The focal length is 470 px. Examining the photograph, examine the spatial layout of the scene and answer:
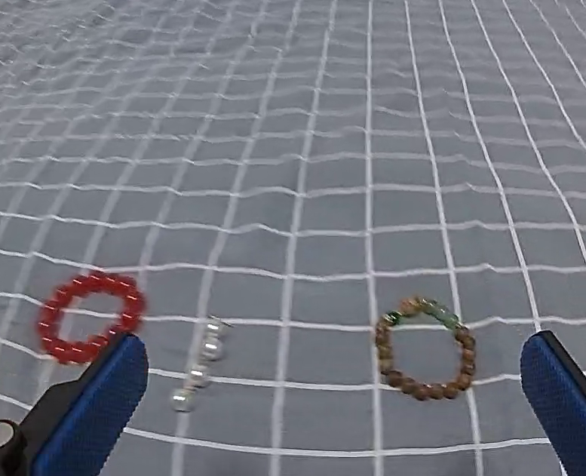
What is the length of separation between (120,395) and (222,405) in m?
0.14

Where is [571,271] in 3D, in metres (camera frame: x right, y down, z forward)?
(0.175, 0.024, 0.257)

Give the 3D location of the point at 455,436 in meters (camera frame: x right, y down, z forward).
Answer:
(0.078, 0.100, 0.206)

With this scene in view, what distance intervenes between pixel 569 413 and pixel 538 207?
257 millimetres

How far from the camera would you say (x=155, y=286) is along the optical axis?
0.934 feet

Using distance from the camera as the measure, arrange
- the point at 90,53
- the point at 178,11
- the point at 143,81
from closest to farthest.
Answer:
the point at 143,81
the point at 90,53
the point at 178,11

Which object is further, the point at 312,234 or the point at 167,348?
the point at 312,234

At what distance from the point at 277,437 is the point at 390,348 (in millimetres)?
77

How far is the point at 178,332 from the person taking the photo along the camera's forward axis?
0.26 metres

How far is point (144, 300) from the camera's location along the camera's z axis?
27.9cm

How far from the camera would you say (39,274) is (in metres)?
0.30

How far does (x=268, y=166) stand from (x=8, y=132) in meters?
0.32

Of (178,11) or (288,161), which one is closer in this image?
(288,161)

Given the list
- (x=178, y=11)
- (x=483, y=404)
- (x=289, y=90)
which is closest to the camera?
(x=483, y=404)

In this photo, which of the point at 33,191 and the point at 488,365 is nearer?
the point at 488,365

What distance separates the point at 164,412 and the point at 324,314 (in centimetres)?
10.5

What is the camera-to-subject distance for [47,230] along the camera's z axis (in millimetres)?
326

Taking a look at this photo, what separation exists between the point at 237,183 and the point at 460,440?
0.23m

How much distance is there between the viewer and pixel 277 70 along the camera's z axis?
46.7 centimetres

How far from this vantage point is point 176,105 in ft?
1.43

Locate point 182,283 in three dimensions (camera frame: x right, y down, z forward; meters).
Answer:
(-0.069, 0.028, 0.283)

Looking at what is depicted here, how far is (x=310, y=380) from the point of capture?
0.773ft

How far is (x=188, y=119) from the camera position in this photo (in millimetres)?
416
